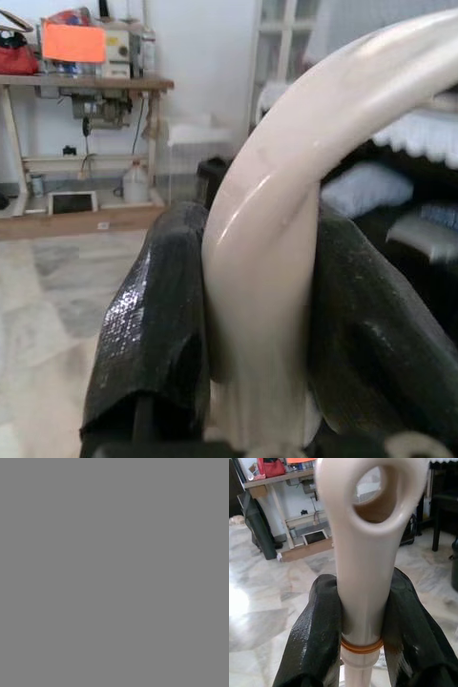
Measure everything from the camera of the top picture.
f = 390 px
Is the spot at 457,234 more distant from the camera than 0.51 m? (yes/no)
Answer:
yes
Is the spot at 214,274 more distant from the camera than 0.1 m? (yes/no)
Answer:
no
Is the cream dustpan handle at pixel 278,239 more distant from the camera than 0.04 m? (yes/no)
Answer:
yes
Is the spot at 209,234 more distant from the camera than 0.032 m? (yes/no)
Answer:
yes
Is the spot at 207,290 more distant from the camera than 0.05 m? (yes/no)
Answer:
yes
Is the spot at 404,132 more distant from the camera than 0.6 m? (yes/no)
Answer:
yes
